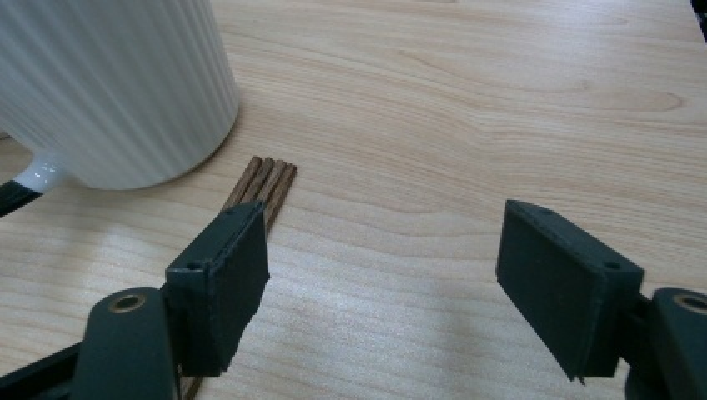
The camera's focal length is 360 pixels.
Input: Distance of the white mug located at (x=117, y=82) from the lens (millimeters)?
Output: Estimated at 109 millimeters.
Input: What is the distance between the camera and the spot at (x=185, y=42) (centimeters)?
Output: It's 12.0 centimeters away.
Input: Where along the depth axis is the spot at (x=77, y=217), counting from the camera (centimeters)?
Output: I'd estimate 14.7 centimeters.
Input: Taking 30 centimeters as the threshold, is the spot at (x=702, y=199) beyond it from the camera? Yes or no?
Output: No.
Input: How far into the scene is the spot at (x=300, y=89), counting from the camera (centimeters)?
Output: I'd say 18.4 centimeters.
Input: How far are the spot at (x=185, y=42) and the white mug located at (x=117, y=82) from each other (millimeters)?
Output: About 26 millimeters apart.
